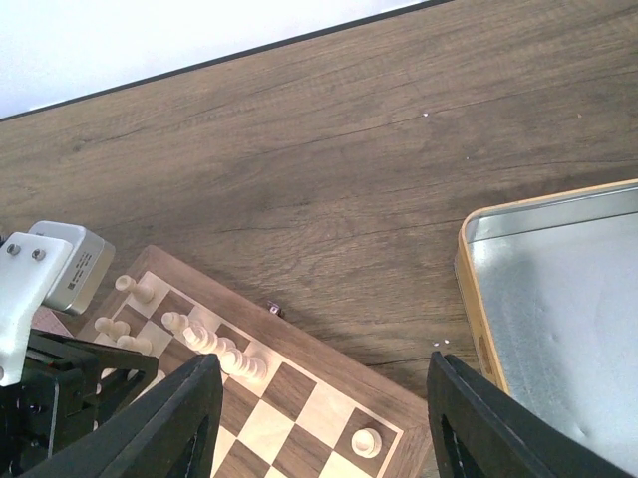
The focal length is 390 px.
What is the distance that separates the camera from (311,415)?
10.35 inches

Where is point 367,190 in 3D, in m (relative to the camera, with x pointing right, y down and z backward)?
(0.047, -0.045, -0.364)

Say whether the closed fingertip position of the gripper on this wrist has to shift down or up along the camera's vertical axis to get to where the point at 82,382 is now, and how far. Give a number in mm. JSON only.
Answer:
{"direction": "down", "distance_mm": 34}

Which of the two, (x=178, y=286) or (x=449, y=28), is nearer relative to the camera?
(x=178, y=286)

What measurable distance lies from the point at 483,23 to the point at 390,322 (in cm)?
35.5

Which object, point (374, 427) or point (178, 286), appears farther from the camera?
point (178, 286)

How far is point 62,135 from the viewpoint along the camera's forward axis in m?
0.519

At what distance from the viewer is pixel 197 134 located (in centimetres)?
45.6

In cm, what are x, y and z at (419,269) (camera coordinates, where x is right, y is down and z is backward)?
(8.3, 2.5, -31.8)

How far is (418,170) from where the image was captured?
361 millimetres

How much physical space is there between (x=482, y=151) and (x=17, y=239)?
34.9 cm

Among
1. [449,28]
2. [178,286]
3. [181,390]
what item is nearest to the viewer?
[181,390]

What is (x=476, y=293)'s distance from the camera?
24.6cm

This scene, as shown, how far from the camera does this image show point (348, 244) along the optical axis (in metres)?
0.344

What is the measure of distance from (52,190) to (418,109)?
17.34 inches

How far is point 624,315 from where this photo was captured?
0.883 ft

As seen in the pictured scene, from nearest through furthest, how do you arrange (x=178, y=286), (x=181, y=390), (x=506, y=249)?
(x=181, y=390) → (x=506, y=249) → (x=178, y=286)

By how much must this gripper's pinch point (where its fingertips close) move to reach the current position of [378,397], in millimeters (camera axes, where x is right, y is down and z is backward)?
(39, 72, -163)

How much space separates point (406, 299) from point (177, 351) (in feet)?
0.610

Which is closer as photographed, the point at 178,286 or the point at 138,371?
the point at 138,371

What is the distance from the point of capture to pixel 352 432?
253 mm

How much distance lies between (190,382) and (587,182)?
1.161 ft

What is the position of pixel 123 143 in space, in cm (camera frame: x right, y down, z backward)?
(-24.1, -11.8, -48.0)

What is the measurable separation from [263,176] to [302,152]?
0.047 meters

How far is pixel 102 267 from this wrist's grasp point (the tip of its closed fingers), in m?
0.143

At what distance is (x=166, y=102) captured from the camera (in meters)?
0.499

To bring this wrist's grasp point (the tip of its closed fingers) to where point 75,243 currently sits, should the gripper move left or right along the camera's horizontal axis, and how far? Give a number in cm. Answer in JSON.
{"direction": "left", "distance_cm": 11.2}
